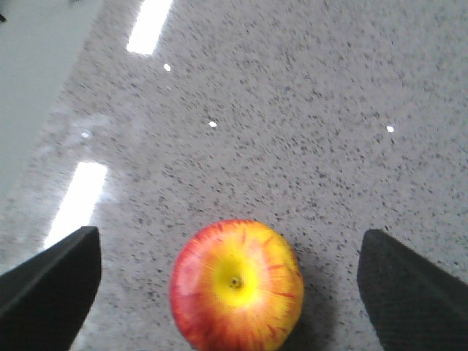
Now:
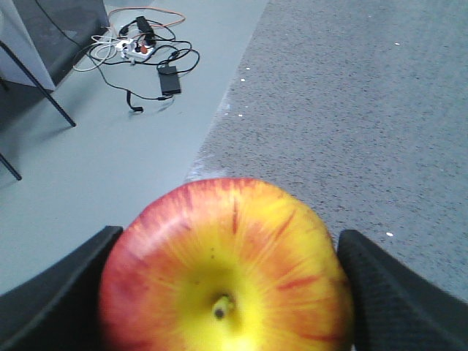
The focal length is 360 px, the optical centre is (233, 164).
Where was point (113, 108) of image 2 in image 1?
out of view
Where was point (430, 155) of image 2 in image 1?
[454, 0]
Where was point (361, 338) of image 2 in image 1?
on the gripper
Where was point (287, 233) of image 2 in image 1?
moved
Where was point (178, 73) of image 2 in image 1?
out of view
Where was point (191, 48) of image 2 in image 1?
out of view
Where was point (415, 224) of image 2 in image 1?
[430, 110]
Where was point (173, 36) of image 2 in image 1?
out of view
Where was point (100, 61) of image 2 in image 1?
out of view
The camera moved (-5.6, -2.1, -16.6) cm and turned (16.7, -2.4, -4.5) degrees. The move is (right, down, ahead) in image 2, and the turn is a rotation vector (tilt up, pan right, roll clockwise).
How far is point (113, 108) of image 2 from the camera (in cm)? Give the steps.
In image 1: out of view, so can't triangulate
Estimated depth ≈ 183.9 cm
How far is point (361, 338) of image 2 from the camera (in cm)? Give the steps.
In image 1: it moves with the camera, so can't triangulate
Estimated depth ≈ 9.3 cm
